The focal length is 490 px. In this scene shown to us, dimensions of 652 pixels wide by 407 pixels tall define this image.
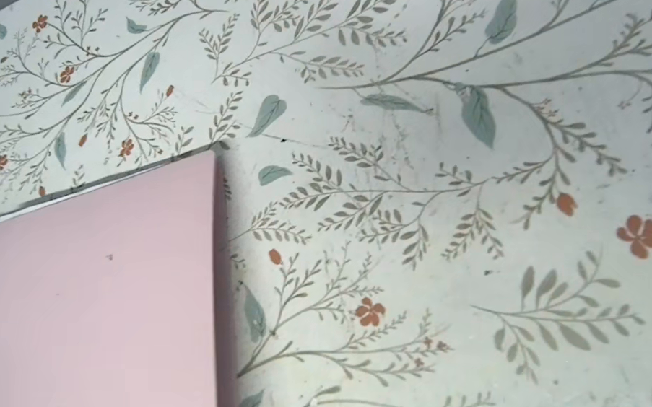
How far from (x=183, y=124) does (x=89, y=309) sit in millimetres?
127

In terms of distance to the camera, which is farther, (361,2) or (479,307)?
(361,2)

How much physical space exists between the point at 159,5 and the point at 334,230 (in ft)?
0.767

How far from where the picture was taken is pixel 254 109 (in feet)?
1.037

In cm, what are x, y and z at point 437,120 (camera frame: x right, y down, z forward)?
(6.0, -4.4, 26.8)

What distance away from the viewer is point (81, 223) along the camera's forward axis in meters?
0.324

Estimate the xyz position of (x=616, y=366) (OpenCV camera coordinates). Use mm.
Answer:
(122, 63, 214)

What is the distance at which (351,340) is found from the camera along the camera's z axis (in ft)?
0.845

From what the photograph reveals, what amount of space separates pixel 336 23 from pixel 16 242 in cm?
26.6

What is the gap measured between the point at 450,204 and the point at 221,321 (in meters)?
0.138

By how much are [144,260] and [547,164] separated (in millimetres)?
232

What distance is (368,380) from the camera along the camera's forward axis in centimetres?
25.0

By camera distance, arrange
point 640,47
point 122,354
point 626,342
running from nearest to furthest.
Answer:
1. point 626,342
2. point 640,47
3. point 122,354

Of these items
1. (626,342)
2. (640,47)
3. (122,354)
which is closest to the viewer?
(626,342)

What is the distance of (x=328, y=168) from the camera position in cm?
28.6

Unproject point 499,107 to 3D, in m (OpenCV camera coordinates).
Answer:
(0.090, -0.048, 0.257)

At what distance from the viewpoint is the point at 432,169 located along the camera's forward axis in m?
0.262

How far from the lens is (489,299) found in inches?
9.39

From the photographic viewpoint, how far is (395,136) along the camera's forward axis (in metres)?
0.275

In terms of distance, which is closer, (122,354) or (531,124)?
(531,124)

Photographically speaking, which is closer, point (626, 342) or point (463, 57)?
point (626, 342)

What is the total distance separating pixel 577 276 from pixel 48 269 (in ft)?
1.036

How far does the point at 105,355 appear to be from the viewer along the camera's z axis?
0.289 meters
